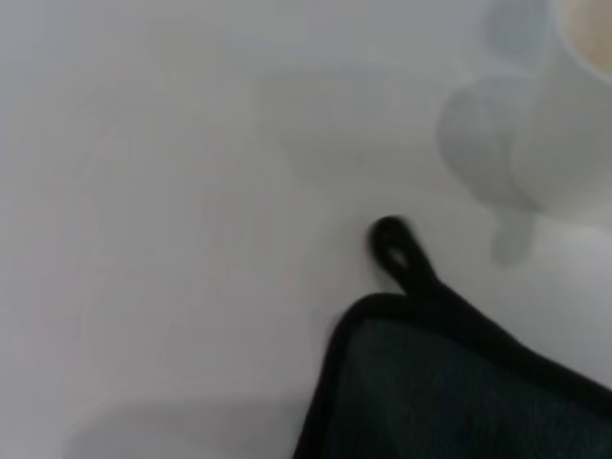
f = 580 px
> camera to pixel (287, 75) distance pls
27.4 centimetres
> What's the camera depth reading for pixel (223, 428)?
20.0 centimetres
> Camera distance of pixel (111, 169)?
24.8 centimetres
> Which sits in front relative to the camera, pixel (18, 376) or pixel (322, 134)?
pixel (18, 376)
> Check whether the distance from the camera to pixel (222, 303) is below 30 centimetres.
yes
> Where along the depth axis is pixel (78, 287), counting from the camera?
22.3 centimetres
